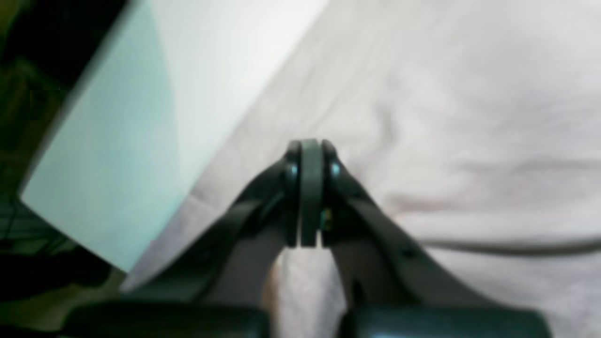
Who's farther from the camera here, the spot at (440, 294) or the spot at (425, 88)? the spot at (425, 88)
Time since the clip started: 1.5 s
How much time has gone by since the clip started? 1.5 seconds
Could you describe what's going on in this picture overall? A dark gripper reaches up from the bottom of a blurry close-up, its fingertips together near the middle. Beyond it is a pale greyish-white expanse that looks like soft cloth with folds, next to a smooth whitish surface on the left. The far left edge is dark, with some hints of green.
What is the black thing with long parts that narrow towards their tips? It's the gripper that belongs to the camera's own robot or hand-held tool.
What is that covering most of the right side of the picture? It's a pale, greyish-white material with soft folds, which looks like cloth.
